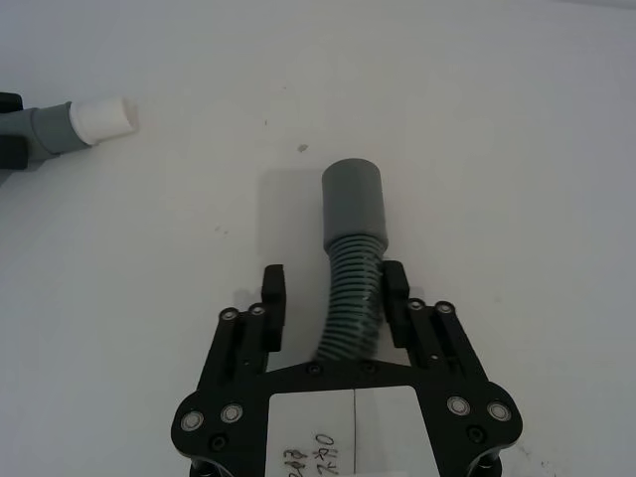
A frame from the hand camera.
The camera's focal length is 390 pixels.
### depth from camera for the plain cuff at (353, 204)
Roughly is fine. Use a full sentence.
The plain cuff at (353, 204) lies at roughly 17 centimeters from the camera.

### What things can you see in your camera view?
A ribbed hose with a smooth end, a grey tube with a white tip, gripper fingers, handwritten label, pale surface

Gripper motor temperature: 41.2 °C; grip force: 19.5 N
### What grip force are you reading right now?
My grip force reading is 19.5 N.

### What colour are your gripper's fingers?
Black

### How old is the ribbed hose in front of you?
Can't tell from a photo

